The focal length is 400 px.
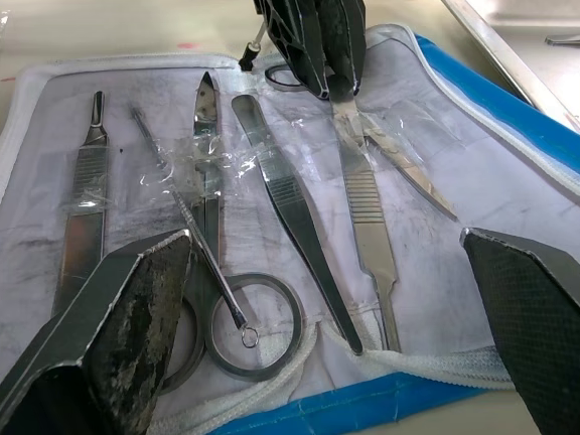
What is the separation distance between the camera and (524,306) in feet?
0.242

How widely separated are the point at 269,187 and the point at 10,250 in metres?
0.073

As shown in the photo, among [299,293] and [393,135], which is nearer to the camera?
[299,293]

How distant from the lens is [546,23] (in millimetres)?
216

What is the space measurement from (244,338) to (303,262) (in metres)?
0.026

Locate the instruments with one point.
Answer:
(270, 193)

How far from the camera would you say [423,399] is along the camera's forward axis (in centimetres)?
8.3

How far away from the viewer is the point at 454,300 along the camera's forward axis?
97 millimetres

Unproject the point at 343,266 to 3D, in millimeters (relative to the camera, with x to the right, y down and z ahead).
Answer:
(14, 13, 106)

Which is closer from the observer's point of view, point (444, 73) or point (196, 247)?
point (196, 247)

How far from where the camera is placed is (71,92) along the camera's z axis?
16.0 centimetres

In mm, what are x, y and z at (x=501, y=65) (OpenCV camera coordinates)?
(87, -63, 160)

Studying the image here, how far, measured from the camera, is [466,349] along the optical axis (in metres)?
0.088

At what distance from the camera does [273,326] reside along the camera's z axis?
0.095 metres

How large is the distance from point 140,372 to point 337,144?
3.81 inches

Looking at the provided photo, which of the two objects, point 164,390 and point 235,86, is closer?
point 164,390

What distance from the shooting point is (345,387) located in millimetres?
85

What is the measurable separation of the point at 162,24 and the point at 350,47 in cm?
12.2
